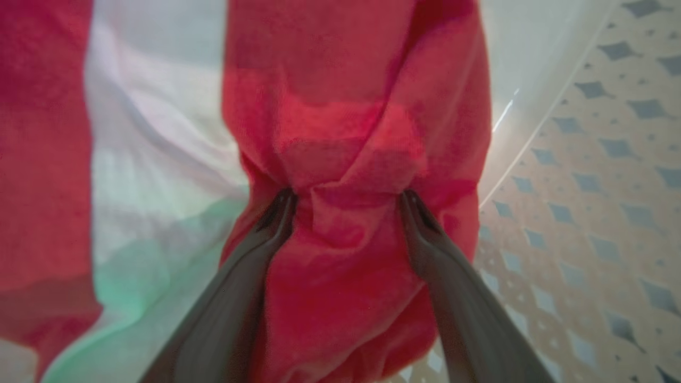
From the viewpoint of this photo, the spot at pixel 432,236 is 8.0 centimeters away.
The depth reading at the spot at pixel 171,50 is 8.5 centimeters.
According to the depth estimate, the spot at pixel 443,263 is 7.1 centimeters from the camera.
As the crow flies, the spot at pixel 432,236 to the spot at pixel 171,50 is 10.5 centimeters.
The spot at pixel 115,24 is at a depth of 7.6 centimeters.
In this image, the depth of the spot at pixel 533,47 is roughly 10.7 centimeters.
